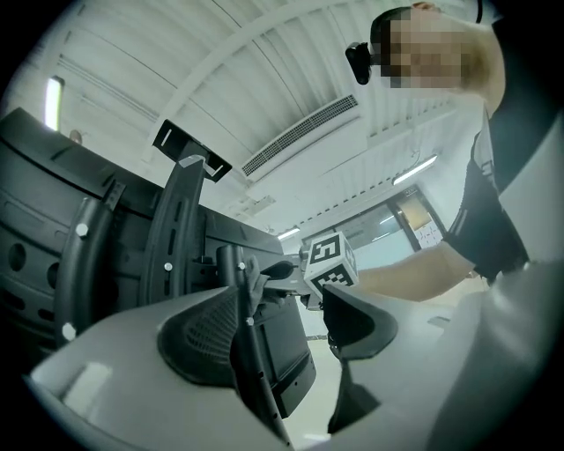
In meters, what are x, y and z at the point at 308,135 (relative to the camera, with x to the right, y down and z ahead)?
(0.269, -0.858, 1.156)

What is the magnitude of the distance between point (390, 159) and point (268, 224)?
3.05m

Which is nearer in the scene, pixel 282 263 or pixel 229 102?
pixel 282 263

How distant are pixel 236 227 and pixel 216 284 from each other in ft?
1.00

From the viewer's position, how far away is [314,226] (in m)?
3.61

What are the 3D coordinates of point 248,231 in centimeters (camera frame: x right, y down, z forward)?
(-14.2, 3.7, 55.3)

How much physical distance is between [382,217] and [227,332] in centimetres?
401.4

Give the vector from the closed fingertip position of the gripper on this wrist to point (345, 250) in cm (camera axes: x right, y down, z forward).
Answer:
(8.8, -1.1, 7.6)

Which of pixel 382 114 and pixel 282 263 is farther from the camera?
pixel 382 114

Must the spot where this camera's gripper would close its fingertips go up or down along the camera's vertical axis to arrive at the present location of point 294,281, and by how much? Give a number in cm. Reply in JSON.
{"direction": "down", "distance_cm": 5.0}

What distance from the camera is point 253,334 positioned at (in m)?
0.17

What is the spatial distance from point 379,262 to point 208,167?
3.72m

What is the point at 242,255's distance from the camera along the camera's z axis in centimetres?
24.1

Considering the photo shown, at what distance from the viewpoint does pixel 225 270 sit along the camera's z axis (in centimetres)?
21.0

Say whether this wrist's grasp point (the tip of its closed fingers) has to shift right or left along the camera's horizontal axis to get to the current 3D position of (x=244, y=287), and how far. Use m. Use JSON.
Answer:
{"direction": "left", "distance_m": 0.071}

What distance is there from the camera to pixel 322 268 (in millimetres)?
176

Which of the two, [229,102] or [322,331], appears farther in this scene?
[322,331]

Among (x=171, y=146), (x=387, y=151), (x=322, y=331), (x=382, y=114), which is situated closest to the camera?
(x=171, y=146)

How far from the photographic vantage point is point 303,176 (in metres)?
1.65

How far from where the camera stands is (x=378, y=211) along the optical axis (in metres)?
3.12

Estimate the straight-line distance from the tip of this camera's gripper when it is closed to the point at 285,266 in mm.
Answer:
163

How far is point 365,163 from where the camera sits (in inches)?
82.36

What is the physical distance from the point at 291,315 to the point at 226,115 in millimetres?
1656

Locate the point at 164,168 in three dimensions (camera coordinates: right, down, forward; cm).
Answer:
(-145.2, -66.8, 126.8)

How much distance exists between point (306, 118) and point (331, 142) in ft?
1.25

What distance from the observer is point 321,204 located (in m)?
3.06

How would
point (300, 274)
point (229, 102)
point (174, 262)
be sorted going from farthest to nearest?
1. point (229, 102)
2. point (300, 274)
3. point (174, 262)
